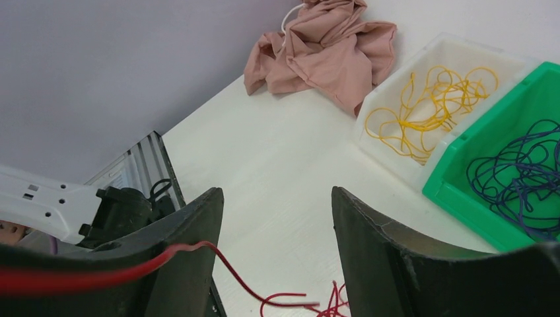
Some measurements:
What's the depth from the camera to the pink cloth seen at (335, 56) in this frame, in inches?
19.7
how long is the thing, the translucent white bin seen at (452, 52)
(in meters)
0.185
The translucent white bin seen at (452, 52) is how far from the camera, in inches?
14.5
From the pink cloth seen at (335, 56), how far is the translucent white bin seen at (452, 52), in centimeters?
18.8
